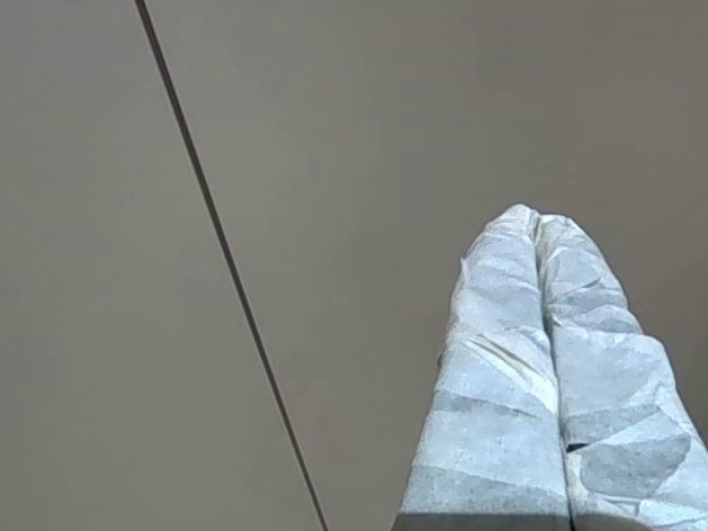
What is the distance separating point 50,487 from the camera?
0.739 m

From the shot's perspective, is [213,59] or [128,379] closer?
[213,59]

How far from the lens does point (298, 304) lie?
1.961ft

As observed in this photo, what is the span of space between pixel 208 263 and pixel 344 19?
8.36 inches

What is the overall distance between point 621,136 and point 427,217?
0.507 ft

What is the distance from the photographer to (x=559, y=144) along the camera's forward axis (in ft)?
1.669

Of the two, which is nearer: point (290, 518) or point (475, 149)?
point (475, 149)

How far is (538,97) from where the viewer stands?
0.481m

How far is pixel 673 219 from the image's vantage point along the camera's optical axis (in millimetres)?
568

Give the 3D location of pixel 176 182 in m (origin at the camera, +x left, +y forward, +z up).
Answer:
(0.114, 0.507, 0.054)

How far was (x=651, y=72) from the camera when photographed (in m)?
0.475

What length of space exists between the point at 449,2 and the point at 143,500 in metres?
0.584

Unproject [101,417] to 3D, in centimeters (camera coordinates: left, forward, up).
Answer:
(21.4, 67.2, -13.3)

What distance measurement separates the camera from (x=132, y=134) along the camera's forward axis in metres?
0.478

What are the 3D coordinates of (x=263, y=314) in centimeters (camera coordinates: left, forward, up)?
(6.9, 60.3, -3.9)

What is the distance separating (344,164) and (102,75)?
0.154 metres

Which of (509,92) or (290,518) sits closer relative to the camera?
(509,92)

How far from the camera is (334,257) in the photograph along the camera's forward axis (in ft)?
1.857

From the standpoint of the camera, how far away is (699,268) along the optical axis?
2.010 ft

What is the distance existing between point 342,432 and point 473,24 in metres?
0.430

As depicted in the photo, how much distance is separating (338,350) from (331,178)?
18.5cm
